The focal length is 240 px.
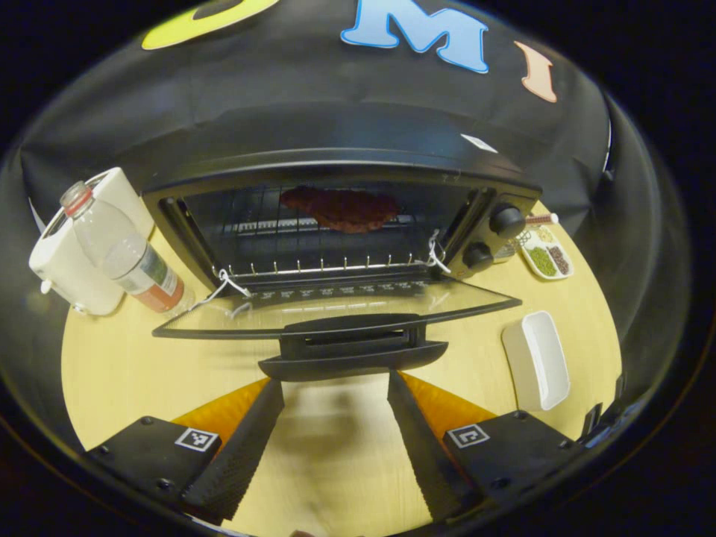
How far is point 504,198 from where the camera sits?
0.565ft

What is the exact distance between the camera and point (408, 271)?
285 mm

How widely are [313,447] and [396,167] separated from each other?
0.951 ft

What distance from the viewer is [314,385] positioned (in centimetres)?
21.8

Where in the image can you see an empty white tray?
(537, 359)

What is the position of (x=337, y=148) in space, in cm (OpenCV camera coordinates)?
(-1.1, -9.1, 14.2)

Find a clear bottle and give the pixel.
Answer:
(124, 253)

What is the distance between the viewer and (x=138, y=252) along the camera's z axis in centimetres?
16.1

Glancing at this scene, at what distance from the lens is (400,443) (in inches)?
7.34

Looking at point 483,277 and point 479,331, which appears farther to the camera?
point 483,277

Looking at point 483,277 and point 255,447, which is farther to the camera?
point 483,277

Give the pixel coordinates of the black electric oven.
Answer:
(337, 224)

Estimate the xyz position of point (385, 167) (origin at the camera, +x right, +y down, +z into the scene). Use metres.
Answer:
(0.019, -0.071, 0.136)

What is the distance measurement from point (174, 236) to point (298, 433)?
0.800ft

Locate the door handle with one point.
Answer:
(352,349)

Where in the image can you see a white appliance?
(68, 253)

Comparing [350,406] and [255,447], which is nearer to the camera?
[255,447]

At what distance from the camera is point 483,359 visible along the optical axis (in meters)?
0.258

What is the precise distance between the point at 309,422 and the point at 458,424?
0.178 metres

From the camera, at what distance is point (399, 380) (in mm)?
132

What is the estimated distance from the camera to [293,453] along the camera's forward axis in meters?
0.169

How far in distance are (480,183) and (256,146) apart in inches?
6.68
